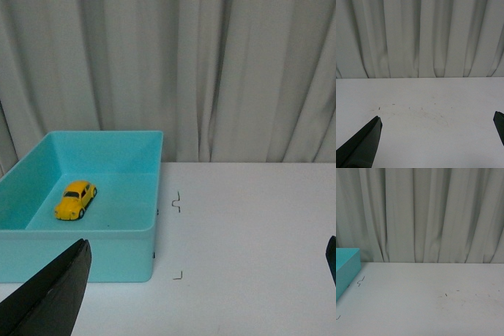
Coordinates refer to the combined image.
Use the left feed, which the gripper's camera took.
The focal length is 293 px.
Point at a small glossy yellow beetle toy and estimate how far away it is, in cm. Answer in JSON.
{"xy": [75, 200], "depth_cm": 48.9}
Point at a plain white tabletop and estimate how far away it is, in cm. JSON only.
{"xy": [273, 241], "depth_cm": 47.7}
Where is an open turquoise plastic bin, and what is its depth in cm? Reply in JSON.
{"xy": [141, 150], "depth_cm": 61.1}
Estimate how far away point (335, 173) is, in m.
0.69
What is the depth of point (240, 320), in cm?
35.8
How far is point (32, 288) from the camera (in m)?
0.07
